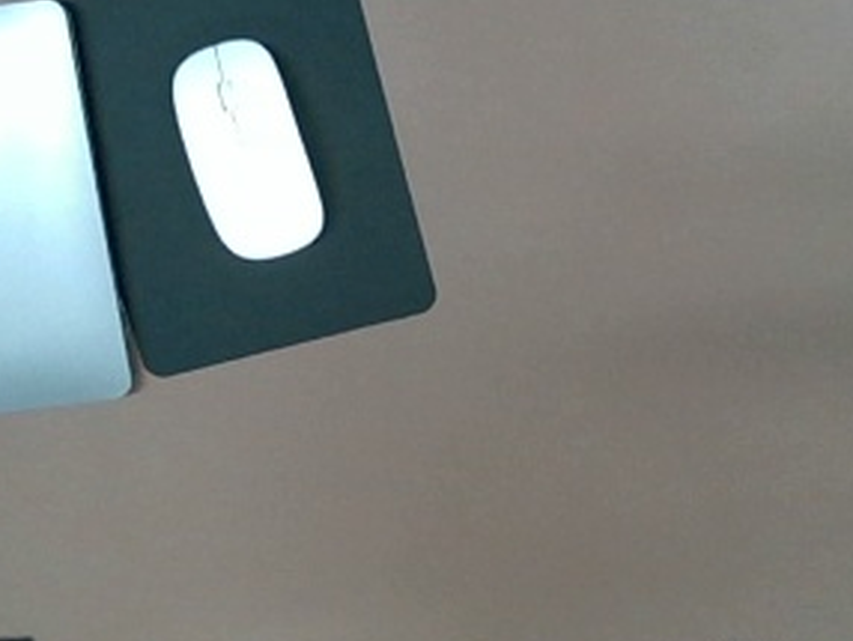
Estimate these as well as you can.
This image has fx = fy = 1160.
Q1. Going by the picture, should the white mouse be shifted right or left to make it more off-centre?
1) right
2) left
A1. 2

Q2. Want the white mouse farther from the image centre? Push it from which side, right or left?
1) left
2) right
A2. 2

